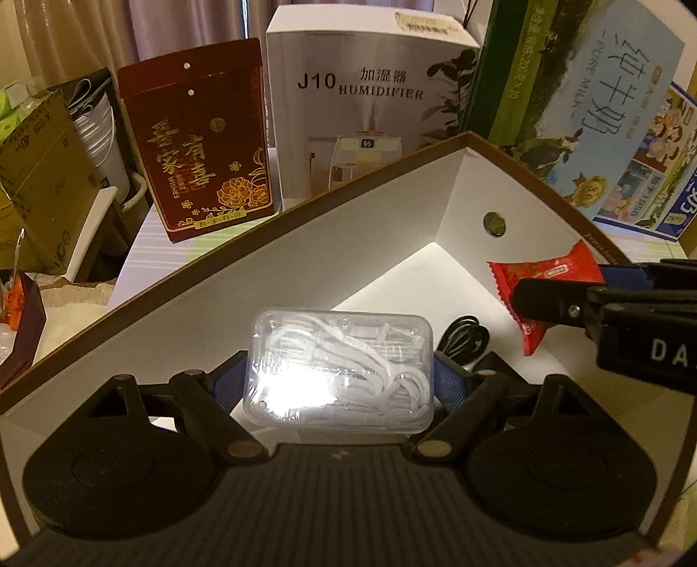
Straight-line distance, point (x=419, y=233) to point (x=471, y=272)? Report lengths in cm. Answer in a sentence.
The real-world distance between point (x=419, y=233) and point (x=471, y=272) is approximately 6.1 cm.
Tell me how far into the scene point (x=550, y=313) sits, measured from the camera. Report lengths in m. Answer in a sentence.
The camera sees point (x=550, y=313) at a depth of 0.110 m.
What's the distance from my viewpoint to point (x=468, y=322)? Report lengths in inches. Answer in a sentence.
Point (x=468, y=322) is at a depth of 8.8 in.
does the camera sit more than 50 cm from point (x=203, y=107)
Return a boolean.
false
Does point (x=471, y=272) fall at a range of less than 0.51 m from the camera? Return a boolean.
true
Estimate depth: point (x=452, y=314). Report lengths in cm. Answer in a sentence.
Measured from the camera, point (x=452, y=314) is 24.9 cm away.
